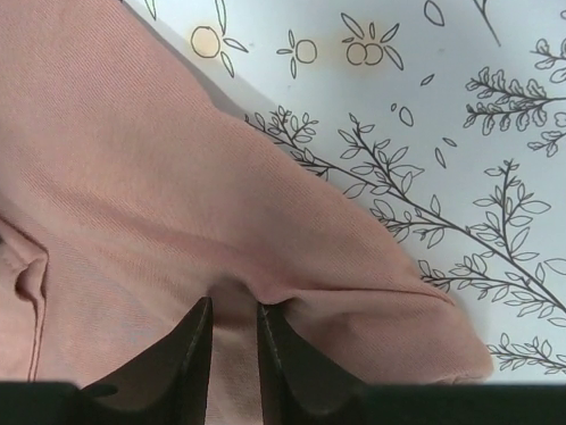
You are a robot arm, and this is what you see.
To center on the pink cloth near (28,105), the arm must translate left.
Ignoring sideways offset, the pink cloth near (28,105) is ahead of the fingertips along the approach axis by 4.1 cm.
